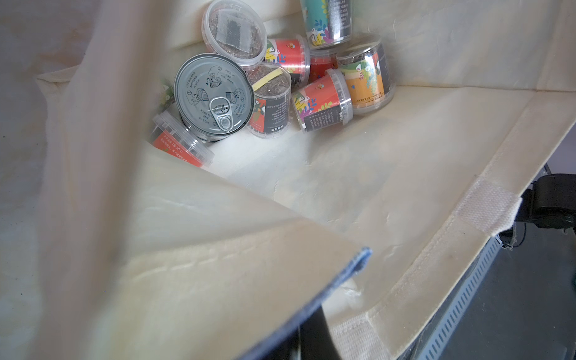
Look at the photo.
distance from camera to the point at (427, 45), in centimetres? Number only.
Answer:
22.9
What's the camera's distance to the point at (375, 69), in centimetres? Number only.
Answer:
25.0
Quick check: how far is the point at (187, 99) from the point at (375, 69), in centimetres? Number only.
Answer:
21.7
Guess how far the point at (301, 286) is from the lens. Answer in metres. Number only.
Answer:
0.078
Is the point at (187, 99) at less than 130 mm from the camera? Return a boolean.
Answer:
False
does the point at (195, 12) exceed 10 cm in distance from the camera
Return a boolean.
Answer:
True
